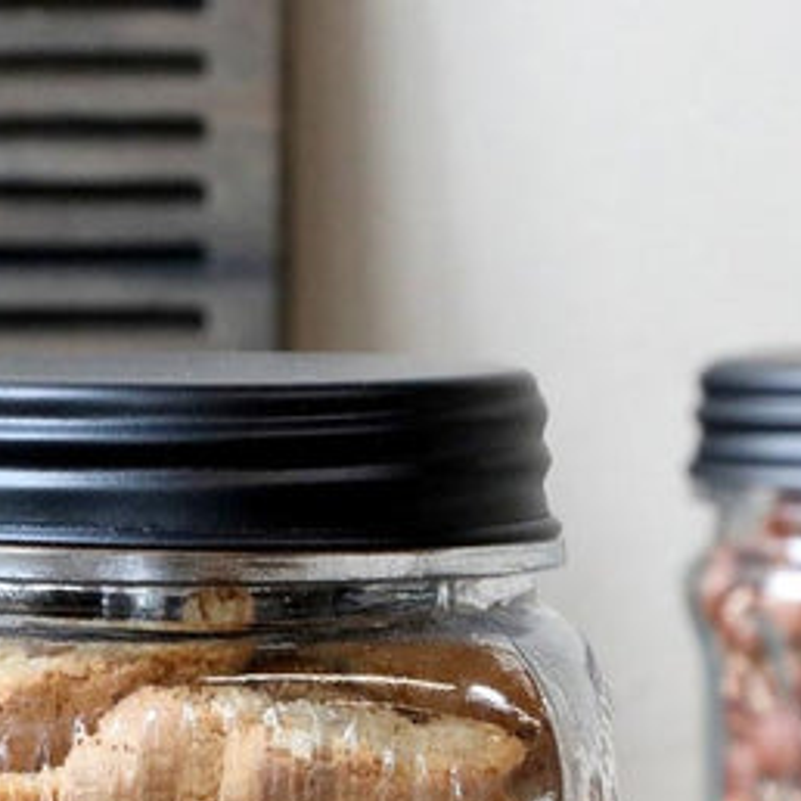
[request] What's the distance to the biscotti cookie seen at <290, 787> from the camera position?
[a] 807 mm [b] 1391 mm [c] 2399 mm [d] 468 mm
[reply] [a]
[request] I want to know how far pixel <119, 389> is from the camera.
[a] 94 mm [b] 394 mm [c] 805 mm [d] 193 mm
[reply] [c]
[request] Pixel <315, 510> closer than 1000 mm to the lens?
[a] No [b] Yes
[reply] [b]
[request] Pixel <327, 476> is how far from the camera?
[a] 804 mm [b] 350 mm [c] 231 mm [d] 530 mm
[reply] [a]
